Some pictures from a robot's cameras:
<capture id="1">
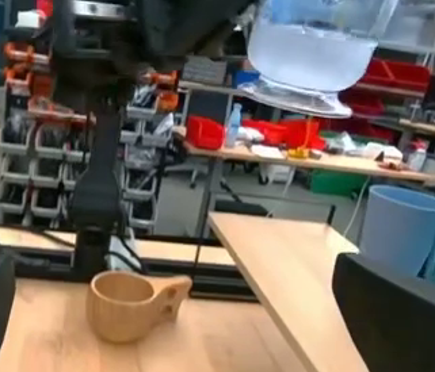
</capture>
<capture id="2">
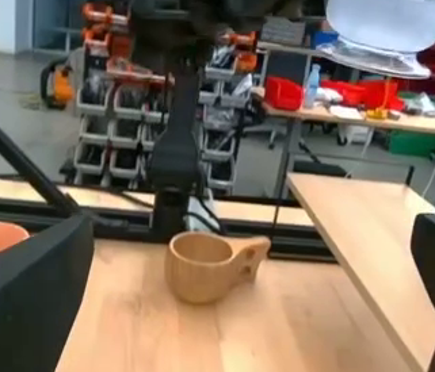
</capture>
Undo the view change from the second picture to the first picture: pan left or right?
left

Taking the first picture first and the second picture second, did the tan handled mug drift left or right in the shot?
right

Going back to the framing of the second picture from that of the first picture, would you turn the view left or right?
left

